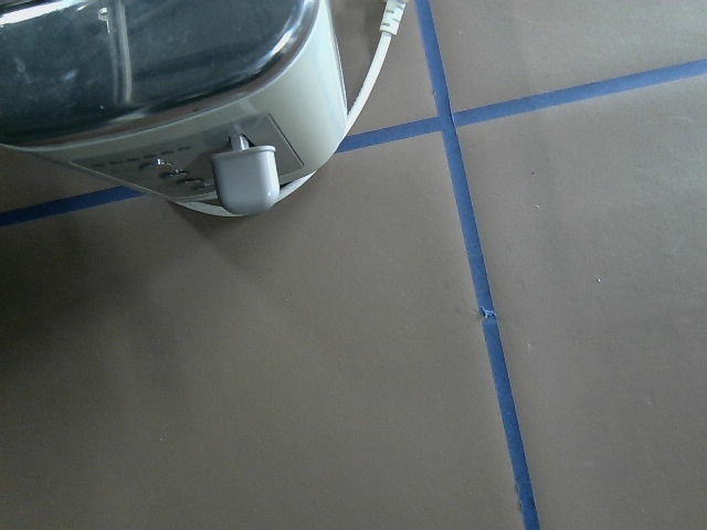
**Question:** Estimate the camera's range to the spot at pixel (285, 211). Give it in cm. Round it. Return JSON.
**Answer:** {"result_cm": 35}

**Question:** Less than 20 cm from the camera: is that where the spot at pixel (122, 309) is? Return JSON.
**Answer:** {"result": false}

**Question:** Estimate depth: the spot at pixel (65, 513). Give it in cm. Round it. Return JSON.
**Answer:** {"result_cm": 36}

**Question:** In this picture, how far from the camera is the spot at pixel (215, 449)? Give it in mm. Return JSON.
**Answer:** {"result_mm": 352}

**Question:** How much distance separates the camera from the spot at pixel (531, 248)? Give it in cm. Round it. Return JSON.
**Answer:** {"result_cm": 34}

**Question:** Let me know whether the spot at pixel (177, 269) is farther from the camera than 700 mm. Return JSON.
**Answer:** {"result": false}

